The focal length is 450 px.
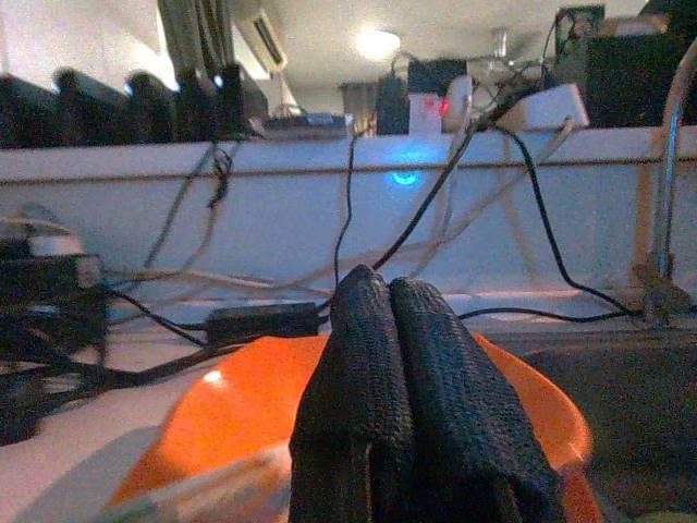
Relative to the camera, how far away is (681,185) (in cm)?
52.7

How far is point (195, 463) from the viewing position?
0.19 m

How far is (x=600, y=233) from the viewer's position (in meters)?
0.54

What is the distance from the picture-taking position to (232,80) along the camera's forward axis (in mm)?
560

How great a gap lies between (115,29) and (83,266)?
717mm

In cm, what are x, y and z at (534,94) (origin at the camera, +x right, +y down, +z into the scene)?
(20.4, -19.1, 49.8)

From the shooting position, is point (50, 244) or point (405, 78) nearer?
point (50, 244)

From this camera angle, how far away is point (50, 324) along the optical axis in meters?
0.45

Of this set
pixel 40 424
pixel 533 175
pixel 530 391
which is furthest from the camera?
pixel 533 175

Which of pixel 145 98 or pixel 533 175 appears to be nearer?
pixel 533 175

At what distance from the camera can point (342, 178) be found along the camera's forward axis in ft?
1.73

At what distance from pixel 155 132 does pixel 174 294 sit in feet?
0.73

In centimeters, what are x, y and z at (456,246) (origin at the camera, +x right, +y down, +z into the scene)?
(12.6, -1.9, 54.5)

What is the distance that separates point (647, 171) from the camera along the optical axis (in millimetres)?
521

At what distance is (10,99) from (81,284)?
0.935 feet

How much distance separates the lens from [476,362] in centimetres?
6.7

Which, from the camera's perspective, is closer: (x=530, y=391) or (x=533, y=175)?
(x=530, y=391)

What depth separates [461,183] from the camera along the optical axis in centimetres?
52.8

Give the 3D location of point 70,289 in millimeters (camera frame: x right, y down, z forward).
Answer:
(-309, 29, 474)

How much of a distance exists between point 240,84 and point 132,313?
12.47 inches

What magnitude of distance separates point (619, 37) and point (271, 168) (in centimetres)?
49.1

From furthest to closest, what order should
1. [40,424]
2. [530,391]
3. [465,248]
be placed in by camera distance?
[465,248] → [40,424] → [530,391]

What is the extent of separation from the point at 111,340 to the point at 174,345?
3.50 inches
